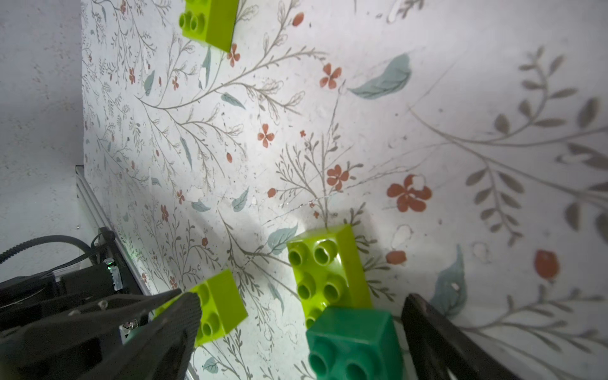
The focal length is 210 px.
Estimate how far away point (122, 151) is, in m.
0.308
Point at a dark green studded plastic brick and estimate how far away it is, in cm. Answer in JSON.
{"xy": [356, 342], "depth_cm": 7.7}
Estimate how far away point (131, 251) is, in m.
0.329
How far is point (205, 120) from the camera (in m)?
0.182
